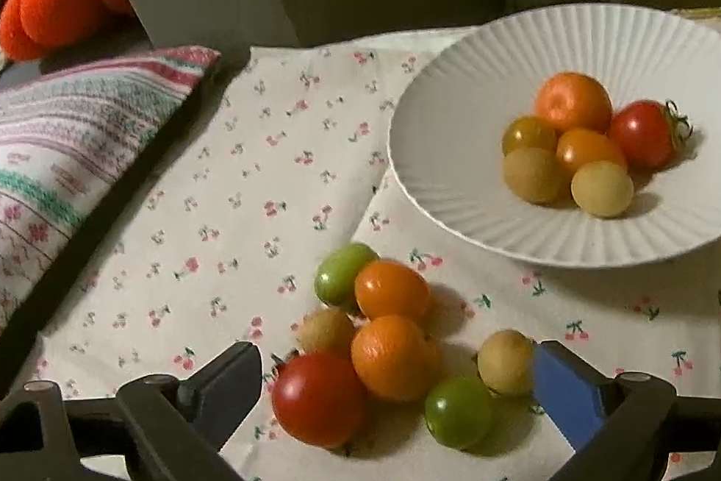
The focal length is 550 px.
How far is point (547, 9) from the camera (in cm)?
33.1
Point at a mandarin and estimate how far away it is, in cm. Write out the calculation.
Pixel: (394, 359)
Opposite edges: (366, 323), (423, 395)
Span in pixels = √((423 − 366)² + (395 − 323)²) = 92 px
Actual span ≈ 3.7 cm
Depth = focal length × actual span ÷ span in pixels = 550 × 3.7 ÷ 92 = 22.1 cm
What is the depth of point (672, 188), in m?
0.238
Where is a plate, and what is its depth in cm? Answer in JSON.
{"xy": [447, 126], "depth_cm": 29.9}
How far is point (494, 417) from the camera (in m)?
0.209
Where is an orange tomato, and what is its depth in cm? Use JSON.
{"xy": [569, 100], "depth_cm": 26.7}
